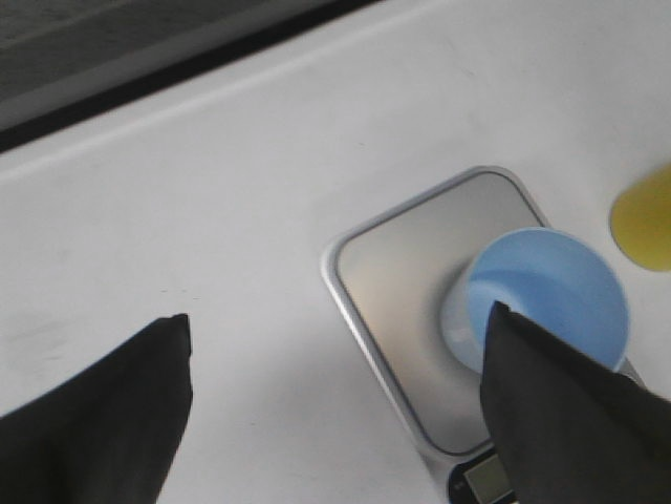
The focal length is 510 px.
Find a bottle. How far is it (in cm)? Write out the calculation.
Position in the image: (642, 210)
Edges: (640, 181), (640, 265)
Apparent span = 265 − 181 = 84 px
Physical span ≈ 5.8 cm
Distance = focal length × physical span ÷ apparent span = 510 × 5.8 ÷ 84 = 35.2 cm
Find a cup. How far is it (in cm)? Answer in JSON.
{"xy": [537, 270], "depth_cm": 27.0}
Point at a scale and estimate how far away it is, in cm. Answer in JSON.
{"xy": [390, 272], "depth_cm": 31.5}
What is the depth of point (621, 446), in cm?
6.9
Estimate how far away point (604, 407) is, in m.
0.07
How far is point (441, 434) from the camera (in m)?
0.29
